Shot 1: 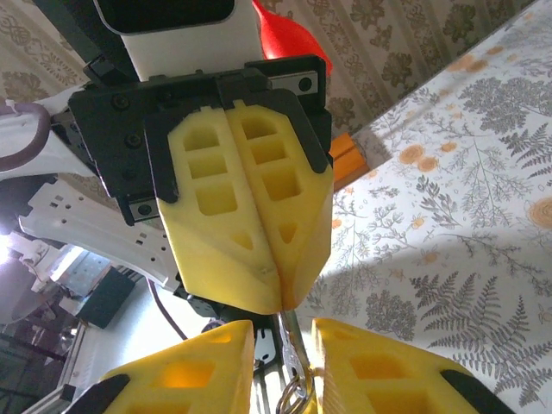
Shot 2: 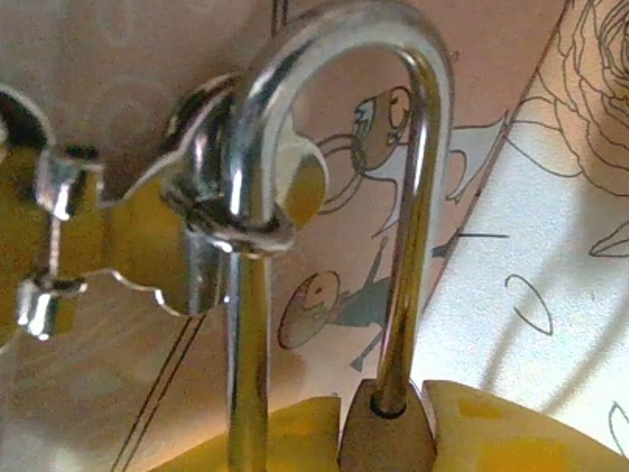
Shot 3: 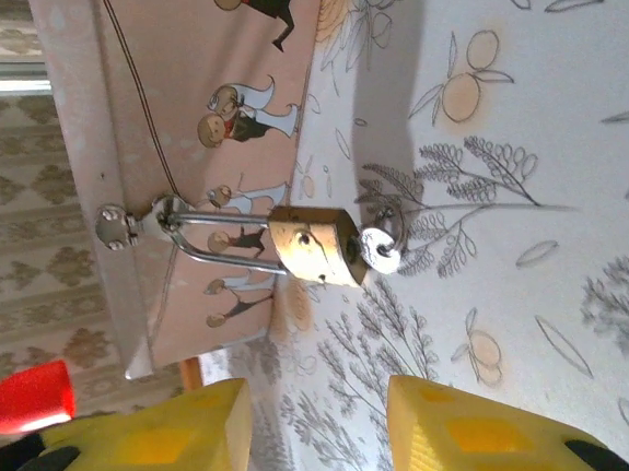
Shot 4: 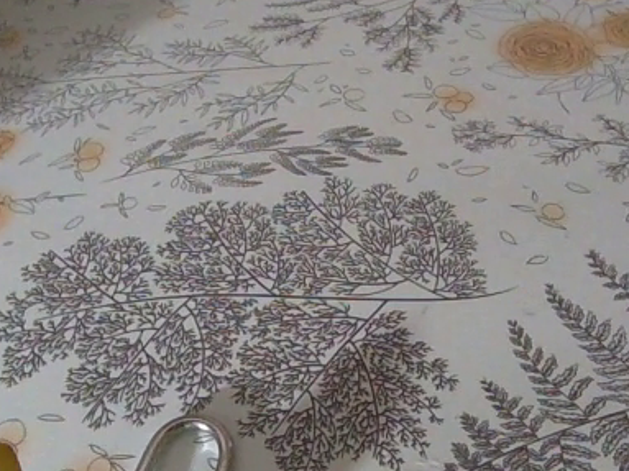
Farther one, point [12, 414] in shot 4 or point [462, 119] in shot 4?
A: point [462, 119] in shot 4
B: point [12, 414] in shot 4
A
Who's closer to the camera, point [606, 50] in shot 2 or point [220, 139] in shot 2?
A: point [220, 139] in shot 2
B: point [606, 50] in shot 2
A
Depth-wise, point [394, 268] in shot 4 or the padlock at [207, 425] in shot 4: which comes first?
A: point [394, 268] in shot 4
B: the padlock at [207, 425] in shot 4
B
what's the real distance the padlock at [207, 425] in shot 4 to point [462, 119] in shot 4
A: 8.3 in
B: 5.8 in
B
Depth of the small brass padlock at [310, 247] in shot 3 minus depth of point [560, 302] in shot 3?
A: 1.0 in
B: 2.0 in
B
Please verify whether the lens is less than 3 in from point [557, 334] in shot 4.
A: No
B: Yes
A
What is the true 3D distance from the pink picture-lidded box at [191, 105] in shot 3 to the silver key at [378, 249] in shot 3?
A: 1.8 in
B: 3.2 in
B
